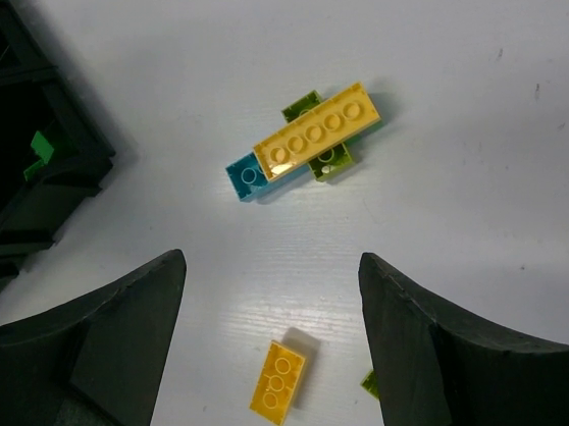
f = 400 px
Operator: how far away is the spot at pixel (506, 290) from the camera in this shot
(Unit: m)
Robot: Roughly 0.281 m.
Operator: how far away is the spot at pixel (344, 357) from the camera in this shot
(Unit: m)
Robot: Roughly 0.324 m.
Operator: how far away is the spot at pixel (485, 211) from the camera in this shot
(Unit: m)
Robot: Roughly 0.285 m.
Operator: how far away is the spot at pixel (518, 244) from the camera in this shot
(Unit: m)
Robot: Roughly 0.278 m.
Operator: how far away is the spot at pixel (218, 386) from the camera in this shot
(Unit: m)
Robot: Roughly 0.368 m.
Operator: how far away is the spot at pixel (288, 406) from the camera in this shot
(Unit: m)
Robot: Roughly 0.319 m.
